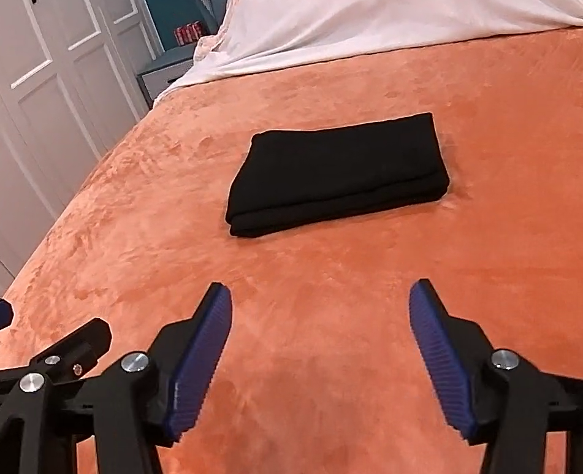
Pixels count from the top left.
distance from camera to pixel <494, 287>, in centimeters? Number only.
35.0
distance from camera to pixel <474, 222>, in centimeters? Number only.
42.0
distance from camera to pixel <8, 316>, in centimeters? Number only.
19.5
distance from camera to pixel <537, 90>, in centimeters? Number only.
59.6
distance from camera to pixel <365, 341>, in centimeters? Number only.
35.4
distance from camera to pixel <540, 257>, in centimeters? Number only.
35.2
